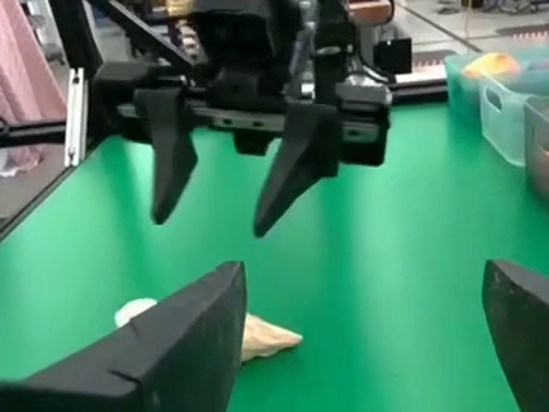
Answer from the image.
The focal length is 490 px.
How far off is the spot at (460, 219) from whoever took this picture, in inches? It's roughly 17.1 inches from the lens.
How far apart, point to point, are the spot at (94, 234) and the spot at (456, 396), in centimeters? ~38.5 centimeters
